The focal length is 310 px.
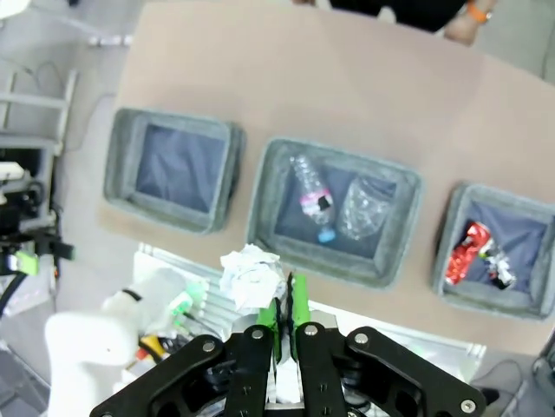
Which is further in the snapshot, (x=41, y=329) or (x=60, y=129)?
(x=41, y=329)

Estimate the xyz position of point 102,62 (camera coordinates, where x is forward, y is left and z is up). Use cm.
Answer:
(170.2, 112.5, 100.5)

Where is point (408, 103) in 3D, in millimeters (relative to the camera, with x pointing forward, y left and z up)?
(548, -258, 216)

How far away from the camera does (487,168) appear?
1.722 ft

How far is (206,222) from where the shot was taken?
0.667 m

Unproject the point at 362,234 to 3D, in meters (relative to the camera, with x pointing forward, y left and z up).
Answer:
(0.563, -0.161, -0.033)

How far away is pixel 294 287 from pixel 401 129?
1.718ft

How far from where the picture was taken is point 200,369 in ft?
0.307

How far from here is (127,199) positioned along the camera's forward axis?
707 millimetres

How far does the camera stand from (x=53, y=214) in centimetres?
193.2

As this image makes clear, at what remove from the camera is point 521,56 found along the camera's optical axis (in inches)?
44.39

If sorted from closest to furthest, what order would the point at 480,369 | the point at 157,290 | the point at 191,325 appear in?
the point at 157,290, the point at 191,325, the point at 480,369

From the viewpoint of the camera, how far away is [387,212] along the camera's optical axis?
579 millimetres

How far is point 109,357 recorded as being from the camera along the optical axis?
50.8 centimetres

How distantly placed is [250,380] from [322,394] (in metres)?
0.022

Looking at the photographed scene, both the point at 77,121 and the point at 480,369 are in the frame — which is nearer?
the point at 480,369

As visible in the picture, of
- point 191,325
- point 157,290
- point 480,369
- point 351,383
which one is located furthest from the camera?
point 480,369

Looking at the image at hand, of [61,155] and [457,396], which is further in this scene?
[61,155]

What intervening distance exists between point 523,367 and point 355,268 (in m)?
1.739

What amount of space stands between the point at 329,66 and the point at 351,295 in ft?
1.518

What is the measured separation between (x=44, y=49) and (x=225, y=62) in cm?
239.4

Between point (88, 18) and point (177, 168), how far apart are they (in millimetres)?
1966

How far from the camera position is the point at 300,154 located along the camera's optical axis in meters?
0.572
